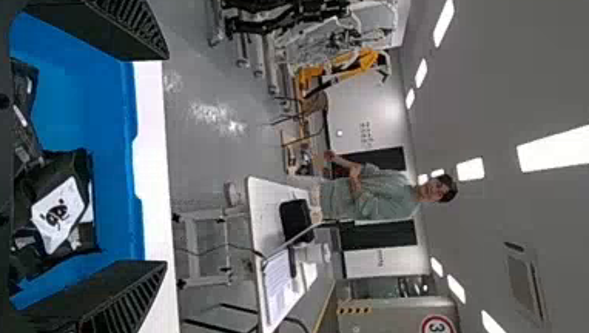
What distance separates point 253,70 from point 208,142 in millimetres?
1593

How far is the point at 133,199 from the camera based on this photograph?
1.414ft

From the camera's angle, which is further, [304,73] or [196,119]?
[304,73]

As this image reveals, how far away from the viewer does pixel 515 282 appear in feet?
13.195

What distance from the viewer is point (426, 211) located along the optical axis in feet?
29.236

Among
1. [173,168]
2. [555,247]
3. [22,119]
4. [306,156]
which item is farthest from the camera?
[306,156]

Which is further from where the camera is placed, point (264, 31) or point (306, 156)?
point (306, 156)

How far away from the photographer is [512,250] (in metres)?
3.946

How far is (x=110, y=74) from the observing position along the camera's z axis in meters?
0.440

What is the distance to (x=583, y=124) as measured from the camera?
2438mm

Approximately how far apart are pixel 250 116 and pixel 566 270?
3296mm

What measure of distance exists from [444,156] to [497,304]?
9.213 feet

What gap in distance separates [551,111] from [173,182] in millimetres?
3091

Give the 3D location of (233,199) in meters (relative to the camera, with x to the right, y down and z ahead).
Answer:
(-0.529, 0.287, 2.908)

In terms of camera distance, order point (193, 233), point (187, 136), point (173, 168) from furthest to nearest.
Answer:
point (187, 136)
point (173, 168)
point (193, 233)

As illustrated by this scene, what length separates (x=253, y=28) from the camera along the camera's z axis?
124.03 inches

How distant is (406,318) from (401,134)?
14.922 feet

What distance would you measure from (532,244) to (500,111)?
149.3 cm

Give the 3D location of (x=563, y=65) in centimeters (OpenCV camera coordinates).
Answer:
(210.0, -79.1, 257.3)

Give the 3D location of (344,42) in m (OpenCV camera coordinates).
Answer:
(0.599, -1.491, 3.965)

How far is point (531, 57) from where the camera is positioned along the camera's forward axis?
3013 millimetres

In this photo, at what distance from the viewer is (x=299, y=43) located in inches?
205.94
